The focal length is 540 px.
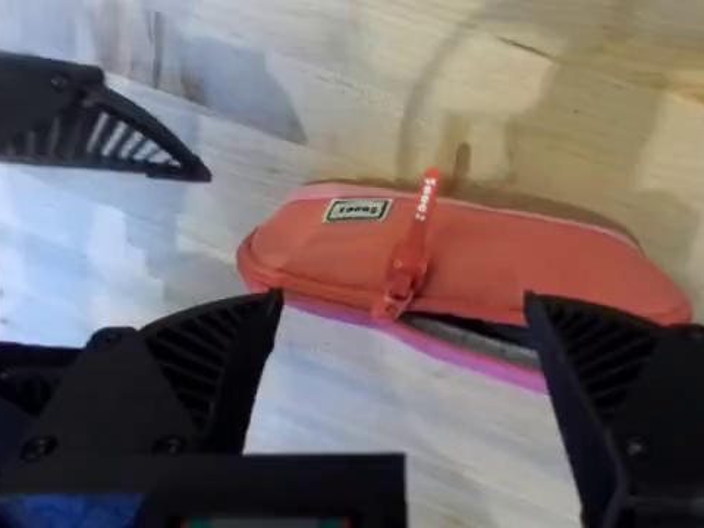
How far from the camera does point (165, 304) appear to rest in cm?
41.3

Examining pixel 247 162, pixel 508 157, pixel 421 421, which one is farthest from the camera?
pixel 421 421

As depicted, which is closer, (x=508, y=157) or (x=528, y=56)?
(x=528, y=56)

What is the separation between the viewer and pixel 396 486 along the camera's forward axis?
9.9cm

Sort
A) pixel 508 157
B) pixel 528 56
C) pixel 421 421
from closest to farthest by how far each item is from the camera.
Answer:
1. pixel 528 56
2. pixel 508 157
3. pixel 421 421

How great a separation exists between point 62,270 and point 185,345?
330mm

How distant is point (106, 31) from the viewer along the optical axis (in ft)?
1.149

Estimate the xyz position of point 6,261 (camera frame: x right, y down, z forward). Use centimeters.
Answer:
(-26.8, -0.2, 44.4)

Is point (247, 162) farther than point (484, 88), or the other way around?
point (247, 162)

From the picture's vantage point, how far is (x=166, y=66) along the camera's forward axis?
346 millimetres

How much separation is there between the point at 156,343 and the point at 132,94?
266 mm

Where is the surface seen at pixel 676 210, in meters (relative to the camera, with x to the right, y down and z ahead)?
(0.180, -0.030, 0.283)

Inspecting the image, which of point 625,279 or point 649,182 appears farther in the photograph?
point 649,182

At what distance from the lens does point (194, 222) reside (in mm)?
380

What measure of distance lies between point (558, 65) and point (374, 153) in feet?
0.374

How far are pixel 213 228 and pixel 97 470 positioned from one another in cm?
28.0

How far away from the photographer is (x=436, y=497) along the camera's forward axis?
402mm

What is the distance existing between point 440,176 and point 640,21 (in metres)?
0.130

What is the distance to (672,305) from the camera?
240mm

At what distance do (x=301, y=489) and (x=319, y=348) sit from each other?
287 mm

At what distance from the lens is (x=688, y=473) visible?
0.098 meters

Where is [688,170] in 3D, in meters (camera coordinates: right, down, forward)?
(0.181, -0.050, 0.274)

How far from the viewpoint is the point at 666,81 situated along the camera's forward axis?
10.37 inches
